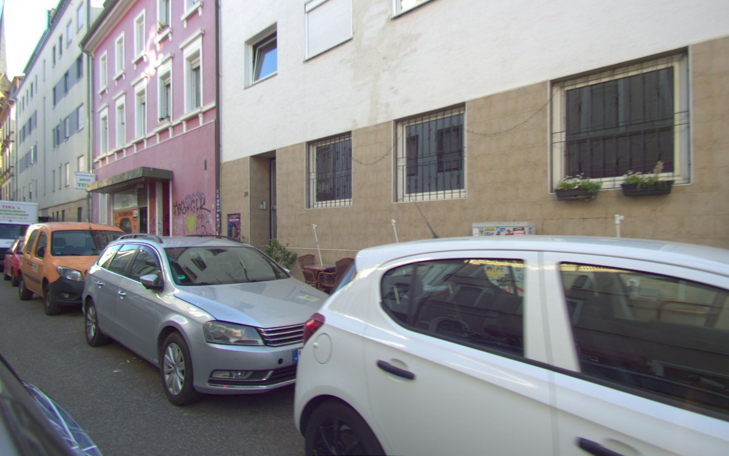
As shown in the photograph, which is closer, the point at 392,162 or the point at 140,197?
the point at 392,162

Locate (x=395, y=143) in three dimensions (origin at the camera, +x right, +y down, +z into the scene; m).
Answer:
(0.64, -1.45, 6.78)

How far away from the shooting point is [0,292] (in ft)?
34.6

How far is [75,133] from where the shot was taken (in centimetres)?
2253

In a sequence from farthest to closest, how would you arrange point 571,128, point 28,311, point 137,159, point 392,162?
point 137,159
point 28,311
point 392,162
point 571,128

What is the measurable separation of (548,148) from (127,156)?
17.0m

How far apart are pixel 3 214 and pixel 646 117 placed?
80.5ft

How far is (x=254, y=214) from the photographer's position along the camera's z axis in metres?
9.94

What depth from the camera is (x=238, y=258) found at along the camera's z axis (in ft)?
15.2

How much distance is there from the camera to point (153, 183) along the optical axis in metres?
13.9

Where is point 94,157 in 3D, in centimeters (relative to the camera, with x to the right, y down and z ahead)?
(-1375, -349, 1970)

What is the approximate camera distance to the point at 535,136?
519 cm

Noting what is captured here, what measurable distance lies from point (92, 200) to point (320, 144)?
57.6 feet

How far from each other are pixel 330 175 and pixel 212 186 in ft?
13.9

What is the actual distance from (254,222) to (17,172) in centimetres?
4283

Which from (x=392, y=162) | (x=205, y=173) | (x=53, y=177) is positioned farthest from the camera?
(x=53, y=177)

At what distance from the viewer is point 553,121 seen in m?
5.08

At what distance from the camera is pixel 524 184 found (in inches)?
207

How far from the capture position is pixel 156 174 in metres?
12.5

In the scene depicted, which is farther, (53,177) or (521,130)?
(53,177)

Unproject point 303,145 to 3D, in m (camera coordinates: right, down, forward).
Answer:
(-1.23, -1.76, 8.43)

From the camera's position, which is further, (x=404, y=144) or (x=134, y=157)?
(x=134, y=157)

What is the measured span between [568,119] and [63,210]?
2947 cm
